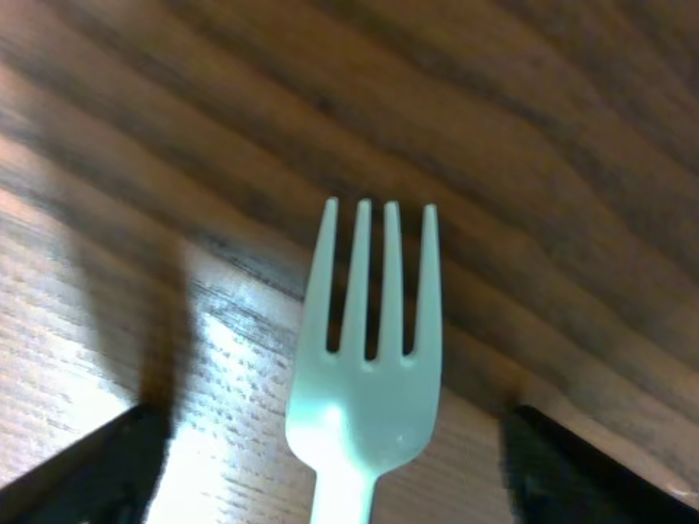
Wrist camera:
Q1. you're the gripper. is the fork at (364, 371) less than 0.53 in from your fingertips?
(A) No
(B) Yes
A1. A

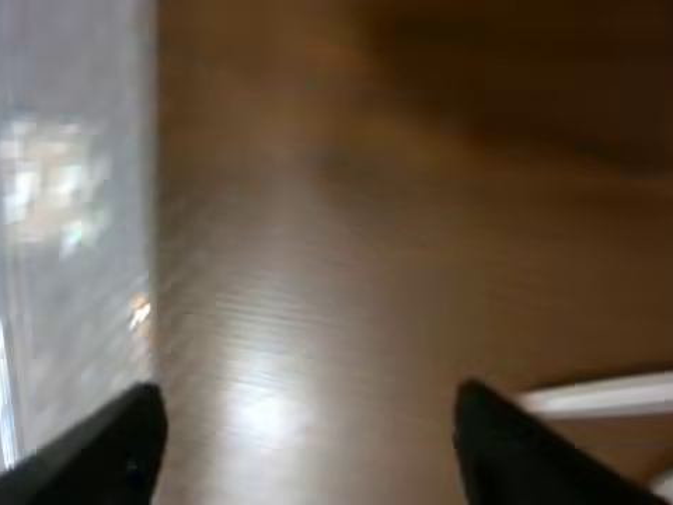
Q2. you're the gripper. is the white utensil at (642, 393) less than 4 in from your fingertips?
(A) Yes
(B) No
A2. B

